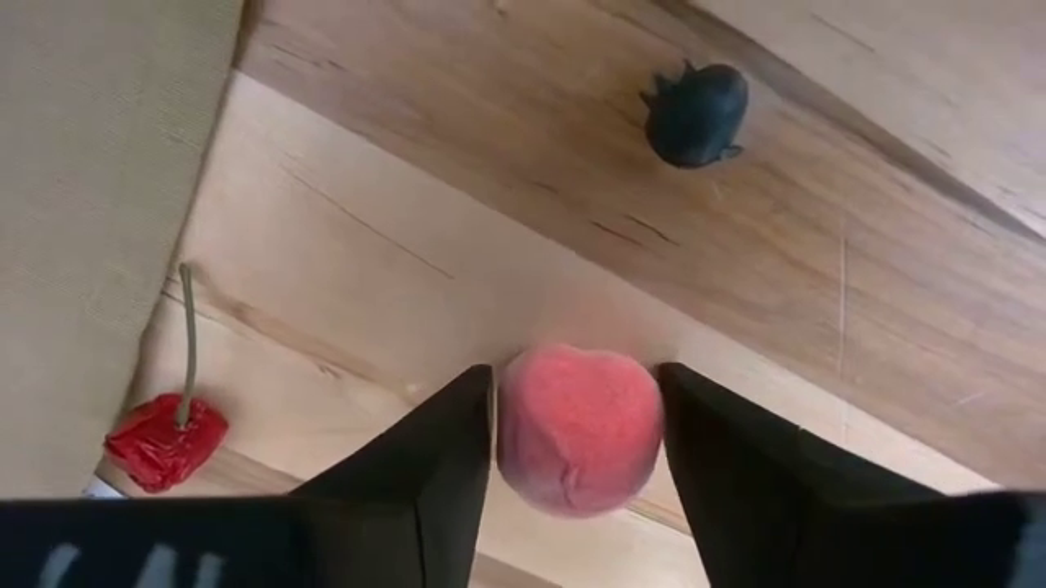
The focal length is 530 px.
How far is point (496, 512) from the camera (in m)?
0.134
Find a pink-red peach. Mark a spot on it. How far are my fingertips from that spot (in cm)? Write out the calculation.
Where the fingertips would meet: pixel (585, 385), depth ≈ 10.9 cm
Pink-red peach: pixel (579, 428), depth ≈ 9.1 cm
Forward = object depth − fingertip depth = 9.1 − 10.9 = -1.8 cm
Right of the fingertips ≈ -0.3 cm
Down from the fingertips ≈ 0.5 cm
Total distance = √(forward² + right² + down²) = √((-1.8)² + (-0.3)² + 0.5²) = 1.9 cm
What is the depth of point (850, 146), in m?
0.088
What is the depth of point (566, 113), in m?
0.088
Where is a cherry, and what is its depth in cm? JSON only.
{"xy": [164, 440], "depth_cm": 11.1}
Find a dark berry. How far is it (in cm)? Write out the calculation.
Location: (697, 113)
Edge pixels: (693, 66), (693, 169)
Apparent size = 169 − 66 = 103 px
Physical size ≈ 1.5 cm
Distance = focal length × physical size ÷ apparent size = 530 × 1.5 ÷ 103 = 7.7 cm
